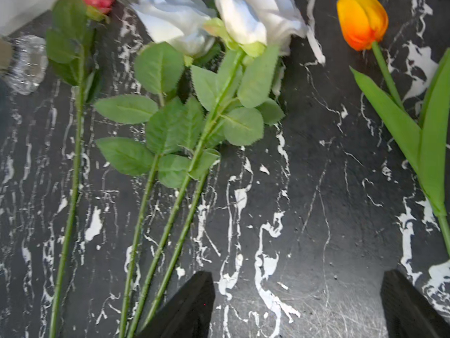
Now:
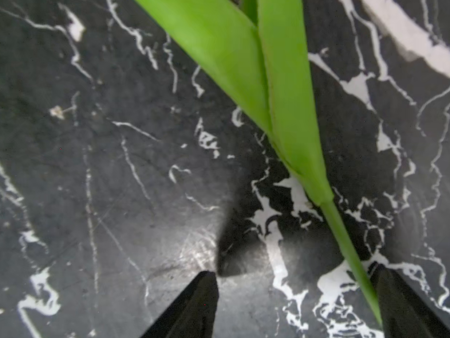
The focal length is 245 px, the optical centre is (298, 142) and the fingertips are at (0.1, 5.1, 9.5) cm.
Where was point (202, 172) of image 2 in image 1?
[379, 185]
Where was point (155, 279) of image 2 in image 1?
[334, 234]
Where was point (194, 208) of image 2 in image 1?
[369, 202]
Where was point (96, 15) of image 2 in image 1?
[354, 110]
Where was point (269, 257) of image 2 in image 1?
[403, 242]
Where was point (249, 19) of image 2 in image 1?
[419, 127]
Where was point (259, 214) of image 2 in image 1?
[403, 216]
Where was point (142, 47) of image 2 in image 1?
[369, 126]
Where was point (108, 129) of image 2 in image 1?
[341, 155]
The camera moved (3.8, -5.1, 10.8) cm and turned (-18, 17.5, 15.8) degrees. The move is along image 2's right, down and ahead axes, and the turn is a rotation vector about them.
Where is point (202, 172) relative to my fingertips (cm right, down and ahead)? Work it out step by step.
Same point in image 1: (379, 185)
Lens distortion: small
Without the rotation = (379, 185) rotated by (18, -17.5, -15.8) degrees = (300, 95)
Shift in x = 300 - 202 = 98 px
Pixels from centre = 300 - 298 = 2 px
Depth = (focal length * move right - pixels from centre * move ahead) / shift = (245 * 3.8 - 2 * 10.8) / 98 = (931 - 21.6) / 98 = 909.4 / 98 = 9.3 cm
Right of the camera = (x - centre x) * depth / focal length = (202 - 298) * 9.3 / 245 = -3.6 cm
Down from the camera = (y - centre y) * depth / focal length = (172 - 142) * 9.3 / 245 = 1.1 cm
From the fingertips = (right, down, depth) - fingertips = (-3.6, 1.1, 9.3) - (0.1, 5.1, 9.5) = (-3.7, -4.0, -0.2) cm
Would the fingertips close on that exact spot? no
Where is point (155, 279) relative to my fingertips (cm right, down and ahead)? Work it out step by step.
Same point in image 1: (334, 234)
Lens distortion: small
Without the rotation = (334, 234) rotated by (18, -17.5, -15.8) degrees = (271, 151)
Shift in y = 151 - 279 = -128 px
Pixels from centre = 151 - 142 = 9 px
Depth = (focal length * move down - pixels from centre * move ahead) / shift = (245 * (-5.1) - 9 * 10.8) / (-128) = (-1249.5 - 97.2) / (-128) = -1346.7 / (-128) = 10.5 cm
Right of the camera ≈ -6.1 cm
Down from the camera ≈ 5.5 cm
From the fingertips = (right, down, depth) - fingertips = (-6.1, 5.5, 10.5) - (0.1, 5.1, 9.5) = (-6.2, 0.4, 1.0) cm
Would the fingertips close on that exact spot? no
